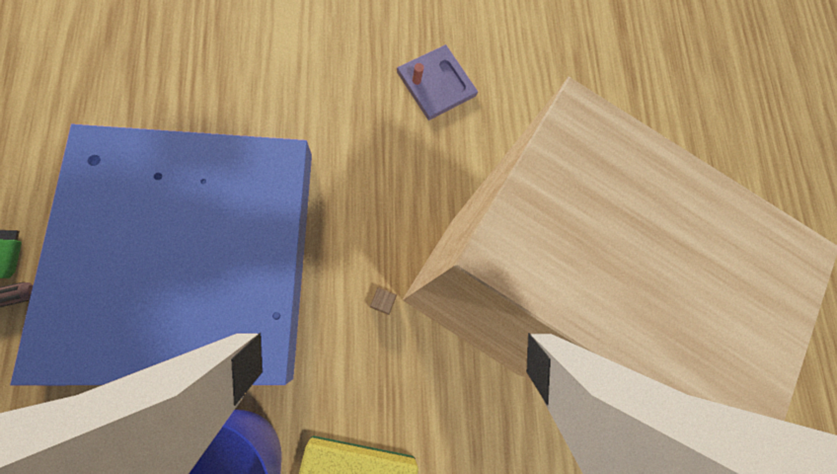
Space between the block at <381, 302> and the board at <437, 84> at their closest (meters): 0.18 m
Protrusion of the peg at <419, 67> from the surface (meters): 0.02 m
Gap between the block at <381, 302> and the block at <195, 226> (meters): 0.06 m
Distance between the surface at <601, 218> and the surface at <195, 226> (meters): 0.31 m
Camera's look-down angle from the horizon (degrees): 76°
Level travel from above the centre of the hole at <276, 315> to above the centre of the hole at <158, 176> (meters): 0.16 m
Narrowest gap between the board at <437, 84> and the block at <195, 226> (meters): 0.12 m
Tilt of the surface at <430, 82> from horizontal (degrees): 0°
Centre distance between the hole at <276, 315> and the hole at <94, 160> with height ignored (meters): 0.20 m
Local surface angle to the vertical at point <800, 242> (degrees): 90°
